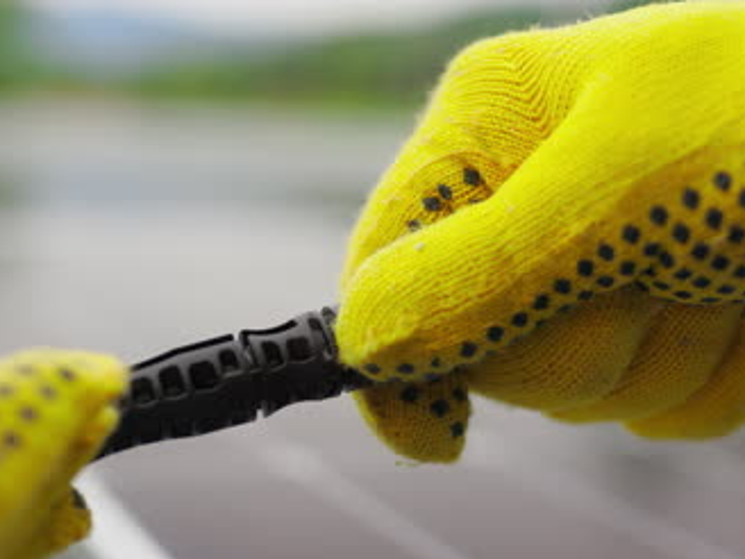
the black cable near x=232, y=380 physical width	1.7 cm
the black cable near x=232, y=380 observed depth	36.9 cm
